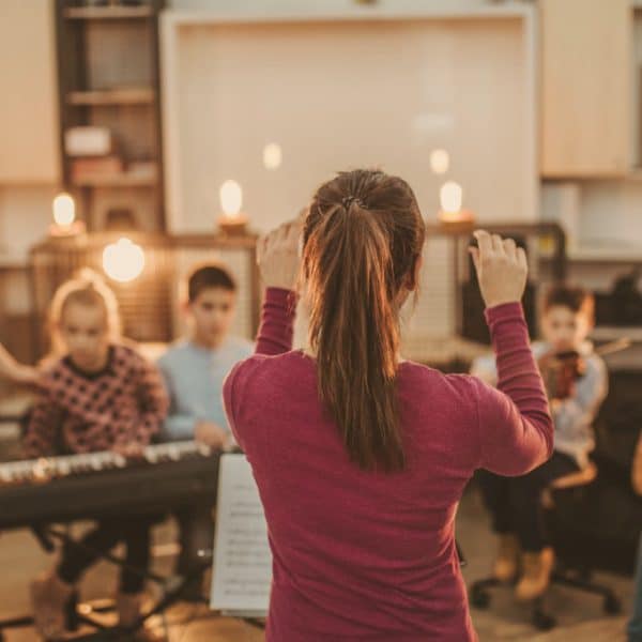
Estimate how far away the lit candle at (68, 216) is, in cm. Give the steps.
Edges: (66, 191), (66, 235)
True span ≈ 12.8 cm
Span in the image = 235 - 191 = 44 px
Focal length ≈ 1020 px
Distance = focal length * true span / span in the image = 1020 * 12.8 / 44 = 296.7 cm
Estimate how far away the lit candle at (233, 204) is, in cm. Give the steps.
Edges: (233, 180), (233, 235)
True span ≈ 15.2 cm
Span in the image = 235 - 180 = 55 px
Distance = focal length * true span / span in the image = 1020 * 15.2 / 55 = 281.9 cm
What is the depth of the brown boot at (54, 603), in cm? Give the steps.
Edges: (50, 572), (50, 640)
True span ≈ 18.1 cm
Span in the image = 640 - 572 = 68 px
Distance = focal length * true span / span in the image = 1020 * 18.1 / 68 = 271.5 cm
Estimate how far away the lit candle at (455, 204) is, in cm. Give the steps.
Edges: (453, 180), (453, 223)
True span ≈ 11.9 cm
Span in the image = 223 - 180 = 43 px
Distance = focal length * true span / span in the image = 1020 * 11.9 / 43 = 282.3 cm
